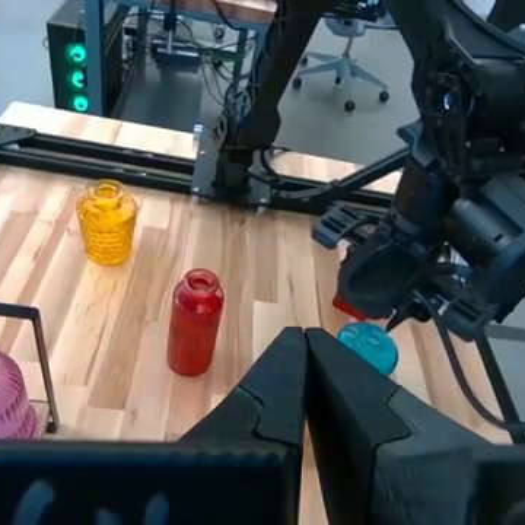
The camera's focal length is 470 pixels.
With a horizontal ruler's zero at the left edge of the photo, which has the larger reading, the red vase at [199, 292] or the yellow vase at [105, 204]?
the red vase
Using only one horizontal arrow key, which one, right or left, walks a crosshair from the yellow vase at [105, 204] onto the red vase at [199, 292]?
right
